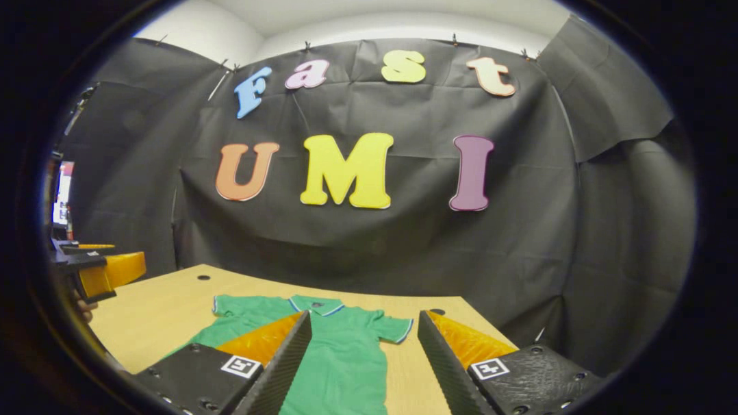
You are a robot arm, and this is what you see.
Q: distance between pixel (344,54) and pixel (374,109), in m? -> about 0.472 m
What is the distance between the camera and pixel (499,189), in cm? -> about 68.4 cm
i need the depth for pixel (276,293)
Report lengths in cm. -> about 63.5 cm
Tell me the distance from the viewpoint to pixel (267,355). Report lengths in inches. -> about 3.0 in
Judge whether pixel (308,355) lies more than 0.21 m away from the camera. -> yes
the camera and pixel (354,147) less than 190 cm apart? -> yes
